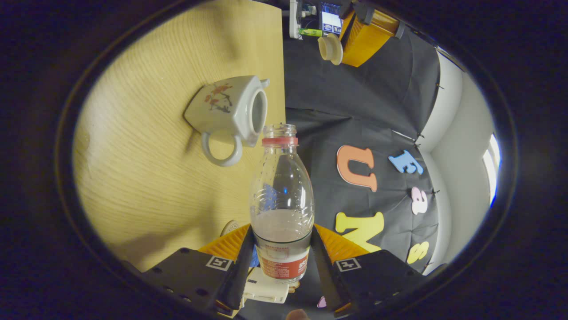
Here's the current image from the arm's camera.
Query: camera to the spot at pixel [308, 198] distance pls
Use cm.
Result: Approx. 11.6 centimetres
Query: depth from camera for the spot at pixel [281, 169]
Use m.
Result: Approx. 0.111 metres
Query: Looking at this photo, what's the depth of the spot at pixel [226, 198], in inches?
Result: Approx. 8.0 inches
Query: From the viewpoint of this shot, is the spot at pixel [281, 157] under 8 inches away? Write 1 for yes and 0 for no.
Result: 1
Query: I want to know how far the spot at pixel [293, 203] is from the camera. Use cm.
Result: Approx. 11.0 centimetres
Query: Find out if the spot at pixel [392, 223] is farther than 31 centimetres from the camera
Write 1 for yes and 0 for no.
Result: 1
